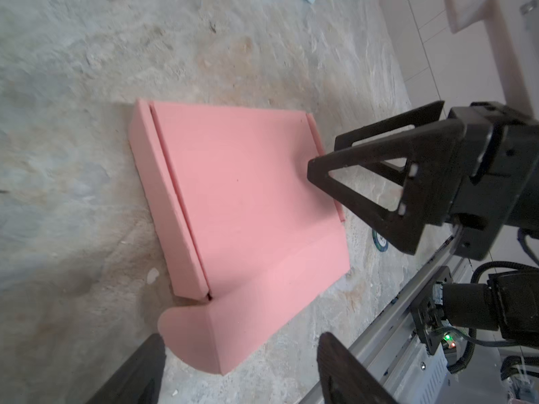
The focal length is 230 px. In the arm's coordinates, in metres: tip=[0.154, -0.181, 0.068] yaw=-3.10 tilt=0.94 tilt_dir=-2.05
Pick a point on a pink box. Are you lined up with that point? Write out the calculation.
Pink box: pixel (243, 196)
Spot straight below the gripper: (212, 337)
Gap right in the image ≈ 0.018 m
Gap up in the image ≈ 0.073 m
Image right, in the arm's axes = (cos(yaw), sin(yaw)) = (cos(-3.10), sin(-3.10)) = (-0.999, -0.042)
Image up, in the arm's axes = (-sin(yaw), cos(yaw)) = (0.042, -0.999)
Move = gap right × image right + gap up × image up = 0.018 × (-0.999, -0.042) + 0.073 × (0.042, -0.999) = (-0.015, -0.074) m
Target = tip + move = (0.154, -0.181) + (-0.015, -0.074) = (0.139, -0.255) m
Length of the move = √((-0.015)² + (-0.074)²) = 0.076 m
Lined up (within 0.02 m)? 0.076 ≥ 0.02, so no
